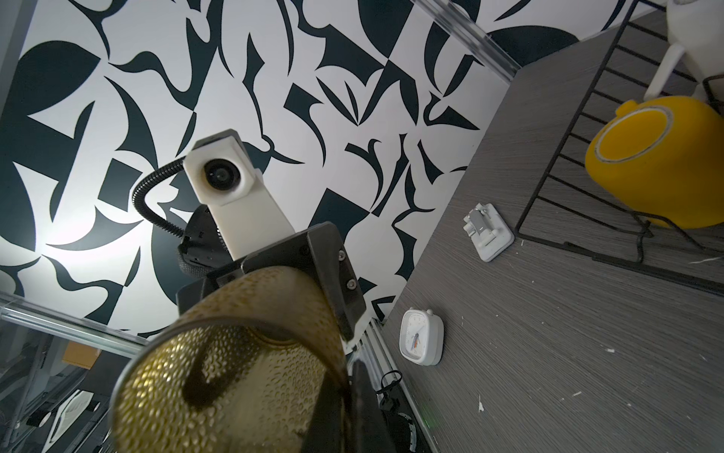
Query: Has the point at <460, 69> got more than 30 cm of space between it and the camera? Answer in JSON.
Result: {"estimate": true}
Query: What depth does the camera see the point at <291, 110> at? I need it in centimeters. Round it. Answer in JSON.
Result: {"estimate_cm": 60}
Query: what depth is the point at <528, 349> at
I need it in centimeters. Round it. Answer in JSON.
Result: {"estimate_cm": 35}
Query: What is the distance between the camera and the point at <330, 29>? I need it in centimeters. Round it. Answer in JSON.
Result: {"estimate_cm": 59}
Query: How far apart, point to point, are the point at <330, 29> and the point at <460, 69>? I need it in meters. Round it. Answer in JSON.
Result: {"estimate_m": 0.34}
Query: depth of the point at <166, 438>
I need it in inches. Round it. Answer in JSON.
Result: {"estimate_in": 3}
